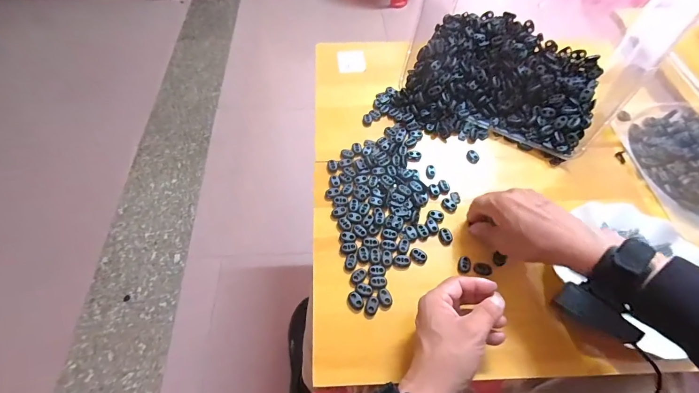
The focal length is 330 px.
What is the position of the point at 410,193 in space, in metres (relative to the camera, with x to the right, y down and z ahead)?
(0.085, -0.003, 0.467)

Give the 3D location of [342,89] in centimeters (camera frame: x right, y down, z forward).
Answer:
(-1.3, -19.1, 59.5)

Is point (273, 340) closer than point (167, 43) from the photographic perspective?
Yes

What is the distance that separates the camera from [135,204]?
992 mm

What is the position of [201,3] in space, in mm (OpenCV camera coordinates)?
(-756, -979, 1666)

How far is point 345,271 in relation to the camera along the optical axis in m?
0.418

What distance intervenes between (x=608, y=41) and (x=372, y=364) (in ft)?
1.905

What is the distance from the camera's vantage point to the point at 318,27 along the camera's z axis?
1.691 m

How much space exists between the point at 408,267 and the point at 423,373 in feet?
0.482

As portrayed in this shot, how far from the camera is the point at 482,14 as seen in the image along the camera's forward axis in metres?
0.578

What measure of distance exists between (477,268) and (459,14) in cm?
44.4

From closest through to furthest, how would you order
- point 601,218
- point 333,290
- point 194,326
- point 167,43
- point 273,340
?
point 333,290
point 601,218
point 194,326
point 273,340
point 167,43

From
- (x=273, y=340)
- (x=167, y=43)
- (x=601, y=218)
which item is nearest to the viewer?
(x=601, y=218)

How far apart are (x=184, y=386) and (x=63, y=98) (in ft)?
4.117

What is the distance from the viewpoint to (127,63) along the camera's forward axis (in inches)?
60.30

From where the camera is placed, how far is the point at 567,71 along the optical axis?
54.1 cm

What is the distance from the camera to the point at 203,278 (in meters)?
0.882

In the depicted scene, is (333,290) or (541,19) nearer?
(333,290)

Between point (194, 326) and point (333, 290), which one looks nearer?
point (333, 290)

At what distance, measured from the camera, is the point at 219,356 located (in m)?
0.814

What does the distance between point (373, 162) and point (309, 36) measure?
1387 mm

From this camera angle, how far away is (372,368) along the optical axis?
14.85 inches

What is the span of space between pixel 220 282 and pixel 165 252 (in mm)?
216
